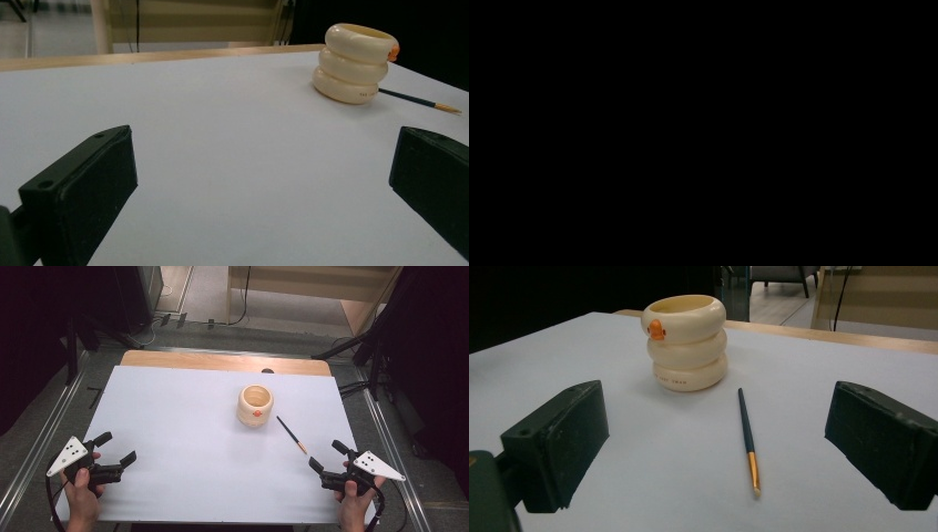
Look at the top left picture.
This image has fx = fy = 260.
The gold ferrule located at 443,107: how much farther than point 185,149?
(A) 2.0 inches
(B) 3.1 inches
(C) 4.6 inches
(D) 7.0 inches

D

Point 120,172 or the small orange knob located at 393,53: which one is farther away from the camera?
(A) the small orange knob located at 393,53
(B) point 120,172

A

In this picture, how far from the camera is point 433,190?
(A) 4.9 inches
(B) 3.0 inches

B

